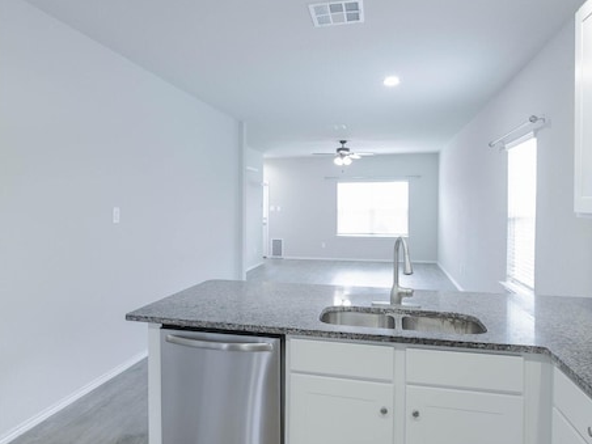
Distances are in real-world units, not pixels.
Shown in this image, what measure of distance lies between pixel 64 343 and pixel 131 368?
848 millimetres

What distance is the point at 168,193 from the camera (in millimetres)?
4184

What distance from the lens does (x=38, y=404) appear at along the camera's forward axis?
263cm

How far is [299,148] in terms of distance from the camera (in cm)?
879

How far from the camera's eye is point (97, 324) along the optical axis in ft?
10.3

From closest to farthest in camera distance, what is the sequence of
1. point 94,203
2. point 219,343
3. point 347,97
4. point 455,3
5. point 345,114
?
point 219,343 < point 455,3 < point 94,203 < point 347,97 < point 345,114

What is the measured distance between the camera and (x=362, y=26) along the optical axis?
280cm

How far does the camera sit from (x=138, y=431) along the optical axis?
260cm

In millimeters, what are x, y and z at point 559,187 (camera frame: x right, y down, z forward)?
(1741, -231, 2987)

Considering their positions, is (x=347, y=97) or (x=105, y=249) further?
(x=347, y=97)

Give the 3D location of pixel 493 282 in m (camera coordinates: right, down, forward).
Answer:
(2.11, 0.64, 4.86)

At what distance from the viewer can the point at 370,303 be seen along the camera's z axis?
7.34 feet

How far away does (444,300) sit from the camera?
232cm

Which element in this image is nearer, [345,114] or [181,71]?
[181,71]

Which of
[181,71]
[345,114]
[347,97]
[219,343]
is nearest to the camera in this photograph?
[219,343]

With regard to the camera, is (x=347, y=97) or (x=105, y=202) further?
(x=347, y=97)

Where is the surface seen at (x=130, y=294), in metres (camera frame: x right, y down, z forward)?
(-1.37, 0.59, 3.53)

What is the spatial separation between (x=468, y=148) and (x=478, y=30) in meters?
3.58

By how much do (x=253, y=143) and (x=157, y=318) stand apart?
21.1ft

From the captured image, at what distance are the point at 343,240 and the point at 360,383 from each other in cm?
886

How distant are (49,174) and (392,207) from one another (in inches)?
341

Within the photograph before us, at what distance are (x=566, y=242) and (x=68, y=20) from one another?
3514 mm

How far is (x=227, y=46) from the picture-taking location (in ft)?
10.3
